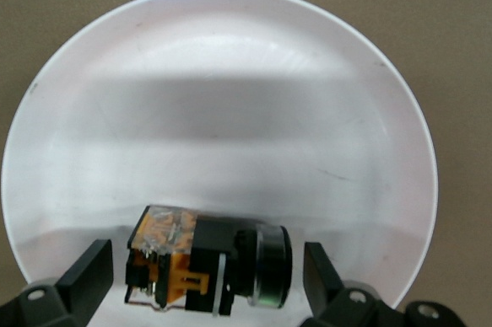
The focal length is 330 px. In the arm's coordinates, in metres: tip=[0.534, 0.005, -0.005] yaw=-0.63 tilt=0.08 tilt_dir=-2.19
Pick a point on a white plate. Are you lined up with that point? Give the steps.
White plate: at (225, 99)
Where the gripper would land: (210, 249)
Offset right in the picture ≈ 0.008 m
Offset up in the picture ≈ 0.075 m
Picture right, in the arm's axes = (cos(yaw), sin(yaw)) = (cos(-0.63), sin(-0.63)) = (0.808, -0.589)
Picture up, in the arm's axes = (-sin(yaw), cos(yaw)) = (0.589, 0.808)
Move = offset right × picture right + offset up × picture up = 0.008 × (0.808, -0.589) + 0.075 × (0.589, 0.808) = (0.051, 0.056) m
Goal = tip + move = (0.534, 0.005) + (0.051, 0.056) = (0.585, 0.061) m
Distance to move = √(0.051² + 0.056²) = 0.076 m
Lined up (within 0.02 m)? 0.076 ≥ 0.02, so no
